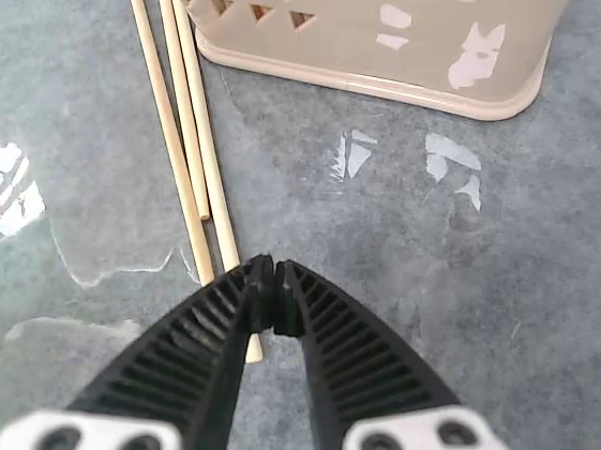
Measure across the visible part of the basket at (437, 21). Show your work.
Real size ≈ 13.3 cm
Edge pixels: (197, 27), (554, 27)
Size in the image = 554 - 197 = 357 px
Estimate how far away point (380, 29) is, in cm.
16.2
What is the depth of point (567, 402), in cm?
14.6
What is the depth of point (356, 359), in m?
0.092
